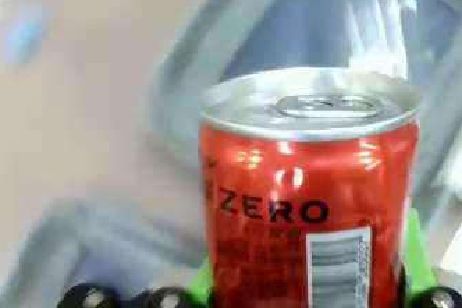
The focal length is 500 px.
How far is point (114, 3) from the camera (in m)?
0.446
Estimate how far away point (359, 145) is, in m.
0.103
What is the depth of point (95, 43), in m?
0.435
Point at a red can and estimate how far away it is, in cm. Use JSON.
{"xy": [309, 148], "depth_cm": 10.2}
